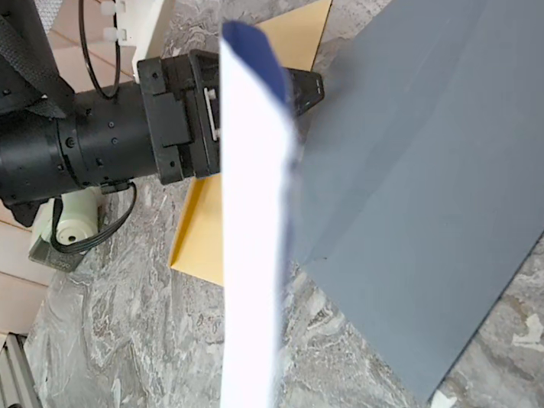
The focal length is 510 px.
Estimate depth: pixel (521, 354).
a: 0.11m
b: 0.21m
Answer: b
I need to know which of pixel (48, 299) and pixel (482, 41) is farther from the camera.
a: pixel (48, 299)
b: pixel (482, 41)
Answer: a
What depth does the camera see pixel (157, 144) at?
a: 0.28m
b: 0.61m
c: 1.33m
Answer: a
